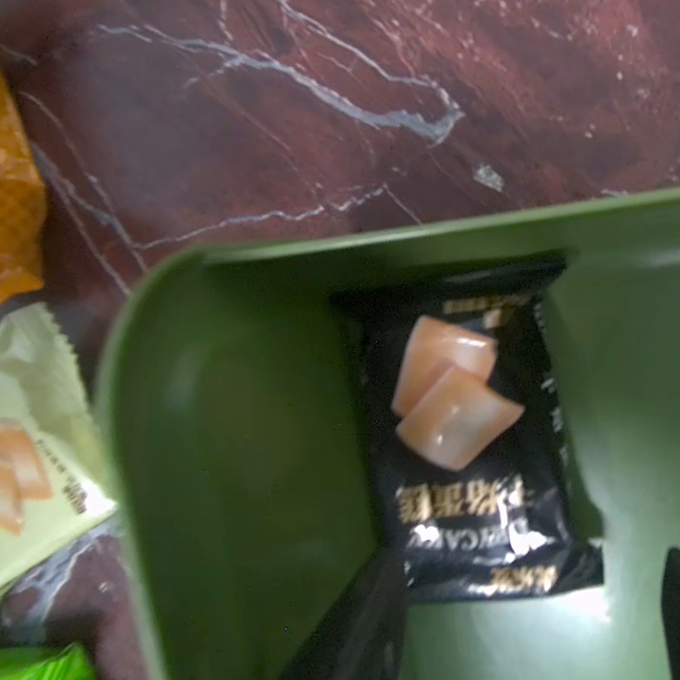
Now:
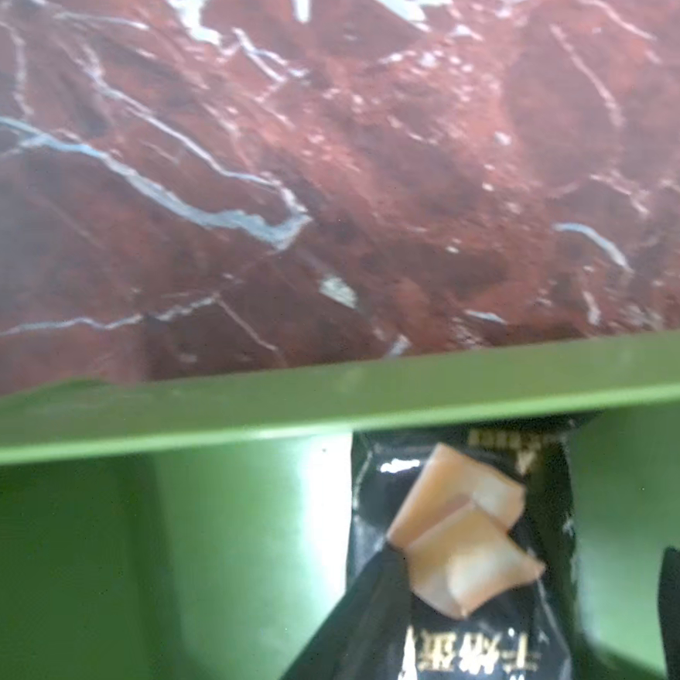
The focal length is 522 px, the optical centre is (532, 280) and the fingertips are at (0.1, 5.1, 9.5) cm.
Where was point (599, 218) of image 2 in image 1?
out of view
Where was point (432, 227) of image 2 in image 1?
[570, 116]
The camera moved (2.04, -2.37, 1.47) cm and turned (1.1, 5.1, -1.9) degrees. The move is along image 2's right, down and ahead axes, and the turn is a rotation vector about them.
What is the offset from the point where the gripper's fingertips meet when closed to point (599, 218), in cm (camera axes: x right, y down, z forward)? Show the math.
Match in image 1: out of view, so can't triangulate
Estimated depth ≈ 11.2 cm
Right of the camera = (x - centre x) * depth / focal length = (599 - 532) * 11.2 / 522 = 1.4 cm
Down from the camera = (y - centre y) * depth / focal length = (218 - 280) * 11.2 / 522 = -1.3 cm
Offset = (right, down, depth) - fingertips = (1.4, -1.3, 11.2) - (0.1, 5.1, 9.5) = (1.3, -6.4, 1.7) cm
If I closed now, would that point be between the fingertips? no
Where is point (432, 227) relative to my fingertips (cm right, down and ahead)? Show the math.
Match in image 1: (570, 116)
Lens distortion: small
Without the rotation = (570, 116) rotated by (-1.1, -5.1, 1.9) degrees = (529, 128)
Shift in y = 128 - 227 = -99 px
Pixels from centre = 128 - 280 = -152 px
Depth = (focal length * move down - pixels from centre * move ahead) / shift = (522 * (-2.37) - (-152) * 1.47) / (-99) = (-1237.14 - (-223.44)) / (-99) = -1013.7 / (-99) = 10.2 cm
Right of the camera = (x - centre x) * depth / focal length = (432 - 532) * 10.2 / 522 = -2.0 cm
Down from the camera = (y - centre y) * depth / focal length = (227 - 280) * 10.2 / 522 = -1.0 cm
Offset = (right, down, depth) - fingertips = (-2.0, -1.0, 10.2) - (0.1, 5.1, 9.5) = (-2.1, -6.1, 0.7) cm
If I closed now, would that point be between the fingertips? no
